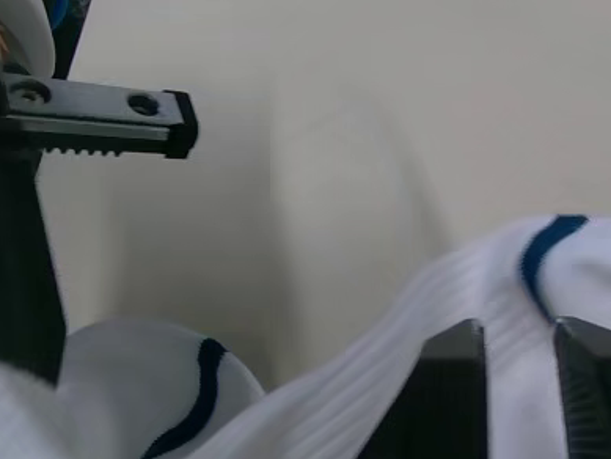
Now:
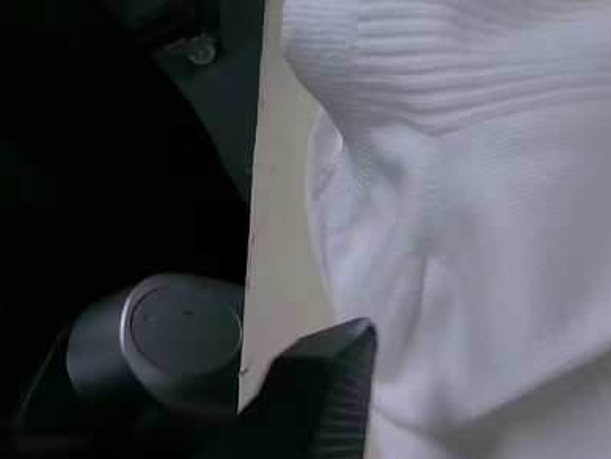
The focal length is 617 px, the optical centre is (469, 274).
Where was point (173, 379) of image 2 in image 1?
out of view
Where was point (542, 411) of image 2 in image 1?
out of view
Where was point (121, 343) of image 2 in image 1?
out of view
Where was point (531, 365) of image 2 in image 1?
out of view
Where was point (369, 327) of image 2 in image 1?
on the gripper
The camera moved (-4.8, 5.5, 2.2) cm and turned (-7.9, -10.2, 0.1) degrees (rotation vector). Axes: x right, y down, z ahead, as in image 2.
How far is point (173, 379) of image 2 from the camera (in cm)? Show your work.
In image 1: out of view, so can't triangulate
Depth by eye: about 31.2 cm
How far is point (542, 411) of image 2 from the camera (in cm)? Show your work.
In image 1: out of view, so can't triangulate
Depth by eye: about 11.9 cm
